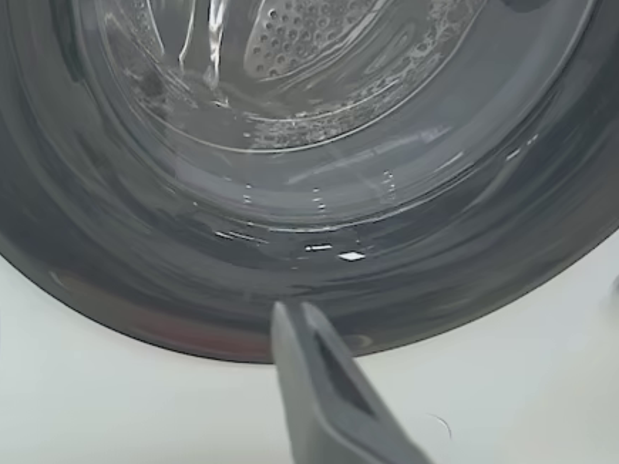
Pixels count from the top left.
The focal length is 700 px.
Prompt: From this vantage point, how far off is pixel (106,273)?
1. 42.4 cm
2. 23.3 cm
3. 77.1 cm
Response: 1.

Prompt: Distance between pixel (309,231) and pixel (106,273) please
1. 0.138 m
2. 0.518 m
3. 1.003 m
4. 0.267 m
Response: 1.

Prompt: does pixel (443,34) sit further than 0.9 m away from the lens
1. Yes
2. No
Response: 2.

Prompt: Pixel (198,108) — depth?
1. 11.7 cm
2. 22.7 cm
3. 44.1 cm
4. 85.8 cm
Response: 3.

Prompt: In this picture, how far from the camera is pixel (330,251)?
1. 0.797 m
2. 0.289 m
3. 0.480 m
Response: 3.

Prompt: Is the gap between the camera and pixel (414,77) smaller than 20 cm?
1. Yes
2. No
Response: 2.

